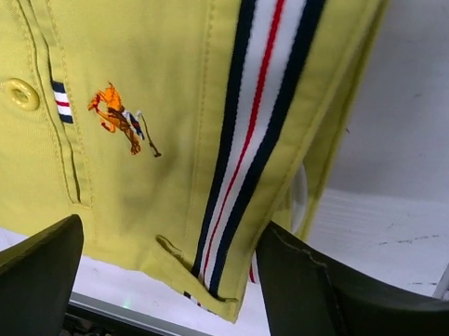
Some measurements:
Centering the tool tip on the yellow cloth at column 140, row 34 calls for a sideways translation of 7 millimeters left.
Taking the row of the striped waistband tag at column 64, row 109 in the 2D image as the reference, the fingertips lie below it.
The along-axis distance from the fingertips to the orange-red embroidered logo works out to 29 millimeters.
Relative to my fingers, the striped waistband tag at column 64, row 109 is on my left.
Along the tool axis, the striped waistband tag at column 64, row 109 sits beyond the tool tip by 39 millimeters.
